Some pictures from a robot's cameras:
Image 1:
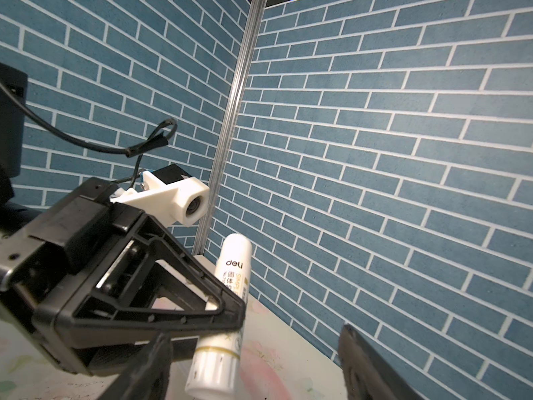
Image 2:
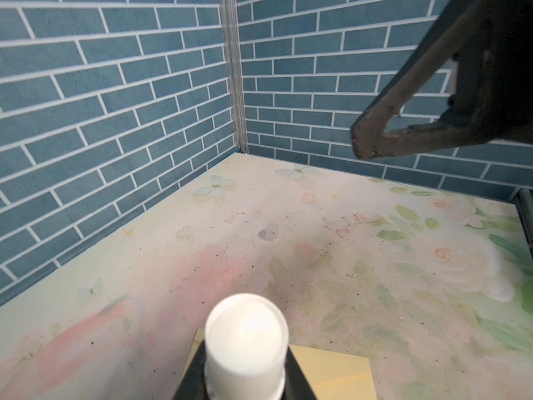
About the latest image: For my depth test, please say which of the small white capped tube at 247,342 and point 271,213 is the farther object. point 271,213
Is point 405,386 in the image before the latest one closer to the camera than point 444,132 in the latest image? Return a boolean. true
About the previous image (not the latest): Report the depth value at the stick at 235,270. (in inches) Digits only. 5.7
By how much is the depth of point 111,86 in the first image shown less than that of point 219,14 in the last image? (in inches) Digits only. 4.9
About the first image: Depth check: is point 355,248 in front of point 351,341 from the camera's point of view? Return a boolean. false
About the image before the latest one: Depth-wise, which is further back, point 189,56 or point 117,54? point 189,56
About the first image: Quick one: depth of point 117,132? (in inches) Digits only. 22.2
